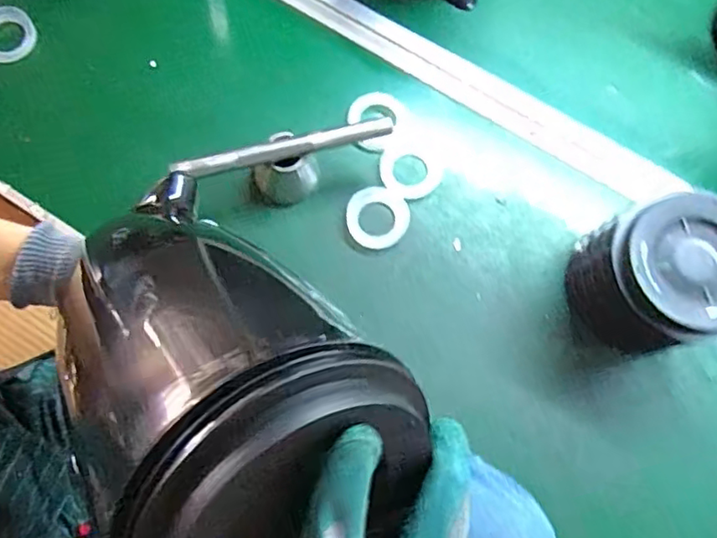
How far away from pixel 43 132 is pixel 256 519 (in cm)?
70.1

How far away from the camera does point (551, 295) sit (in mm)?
582

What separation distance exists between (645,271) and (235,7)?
1.625 ft

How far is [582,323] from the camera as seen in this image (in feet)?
1.876

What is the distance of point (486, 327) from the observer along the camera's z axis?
56.7 centimetres

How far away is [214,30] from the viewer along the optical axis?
0.680m

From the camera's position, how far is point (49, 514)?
1.262ft

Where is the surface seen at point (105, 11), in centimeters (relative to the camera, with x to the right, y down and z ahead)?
(-27.7, -28.3, 64.6)

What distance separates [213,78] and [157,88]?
68 millimetres

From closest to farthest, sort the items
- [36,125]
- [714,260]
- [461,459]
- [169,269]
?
[461,459], [169,269], [714,260], [36,125]

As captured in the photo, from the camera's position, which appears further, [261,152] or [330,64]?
[330,64]

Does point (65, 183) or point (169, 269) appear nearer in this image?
point (169, 269)

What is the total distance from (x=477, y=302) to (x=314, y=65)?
337 millimetres

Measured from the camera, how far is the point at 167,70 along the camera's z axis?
0.700 meters

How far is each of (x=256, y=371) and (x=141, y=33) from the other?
601 mm

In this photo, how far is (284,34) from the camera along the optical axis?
683 mm

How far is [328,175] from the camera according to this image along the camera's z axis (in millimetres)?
593

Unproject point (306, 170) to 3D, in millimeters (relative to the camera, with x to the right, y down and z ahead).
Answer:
(-51, -96, 587)

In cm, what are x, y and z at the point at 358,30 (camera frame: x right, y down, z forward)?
(-0.1, -25.6, 65.4)

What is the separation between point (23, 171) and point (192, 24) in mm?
312

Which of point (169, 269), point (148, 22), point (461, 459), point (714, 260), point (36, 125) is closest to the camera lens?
point (461, 459)

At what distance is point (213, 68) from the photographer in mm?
709

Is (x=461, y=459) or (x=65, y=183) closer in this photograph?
(x=461, y=459)
